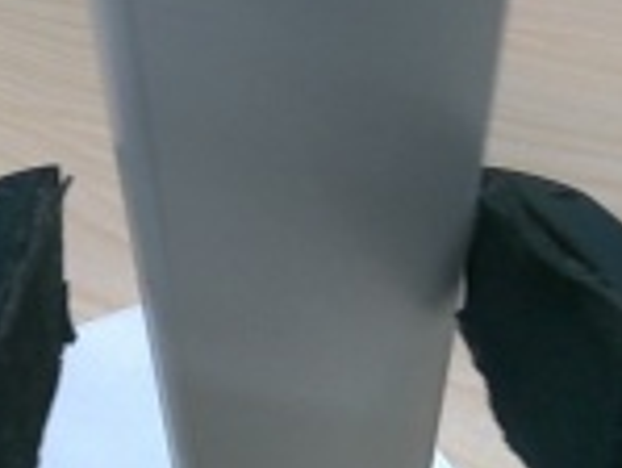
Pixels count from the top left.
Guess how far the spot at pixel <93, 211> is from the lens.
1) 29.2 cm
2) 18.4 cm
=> 1
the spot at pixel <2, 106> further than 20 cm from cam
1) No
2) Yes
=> 2
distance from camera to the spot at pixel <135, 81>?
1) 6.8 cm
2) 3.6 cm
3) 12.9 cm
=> 1
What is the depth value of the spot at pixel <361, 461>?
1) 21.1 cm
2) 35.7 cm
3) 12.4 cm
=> 3
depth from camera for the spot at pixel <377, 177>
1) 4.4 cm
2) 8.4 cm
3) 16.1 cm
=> 2
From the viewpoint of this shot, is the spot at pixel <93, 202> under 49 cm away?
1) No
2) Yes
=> 2
